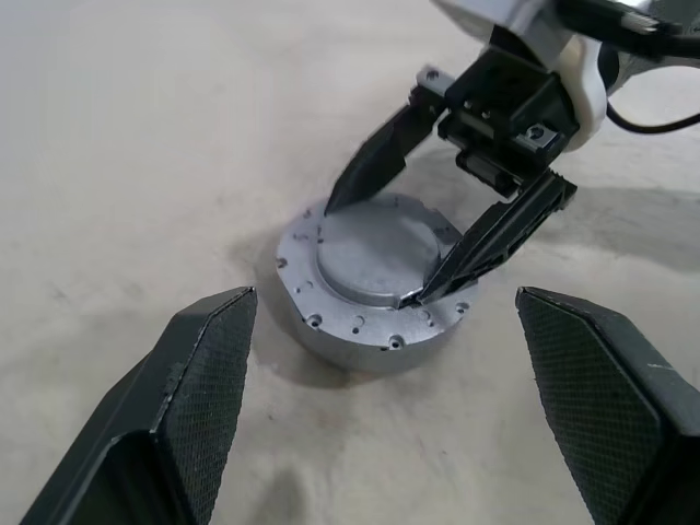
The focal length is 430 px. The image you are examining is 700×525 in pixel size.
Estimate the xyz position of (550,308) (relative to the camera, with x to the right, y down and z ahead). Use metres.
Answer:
(0.041, 0.009, 0.088)

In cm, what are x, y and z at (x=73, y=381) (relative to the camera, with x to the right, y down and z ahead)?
(-11.7, 5.0, 18.1)

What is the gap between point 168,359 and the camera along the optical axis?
0.221ft

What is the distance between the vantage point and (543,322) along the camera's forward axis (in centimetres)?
9.2

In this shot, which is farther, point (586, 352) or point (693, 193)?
point (693, 193)

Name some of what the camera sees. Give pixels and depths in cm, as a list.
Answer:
- lid (361, 235): 20.1 cm

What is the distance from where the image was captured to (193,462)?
0.07 m

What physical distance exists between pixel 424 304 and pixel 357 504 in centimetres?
8.0

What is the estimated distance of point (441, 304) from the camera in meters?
0.18

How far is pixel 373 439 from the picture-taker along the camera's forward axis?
17.0cm

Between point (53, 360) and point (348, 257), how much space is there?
137 millimetres

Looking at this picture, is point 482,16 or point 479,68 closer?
point 482,16

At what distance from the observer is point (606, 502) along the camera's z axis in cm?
6.8

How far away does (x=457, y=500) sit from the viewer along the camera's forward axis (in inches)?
6.07

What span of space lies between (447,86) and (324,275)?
0.10 meters

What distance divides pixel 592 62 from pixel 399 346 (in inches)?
5.05

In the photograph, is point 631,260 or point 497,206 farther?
point 631,260

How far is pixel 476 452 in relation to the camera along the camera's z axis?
0.541 ft
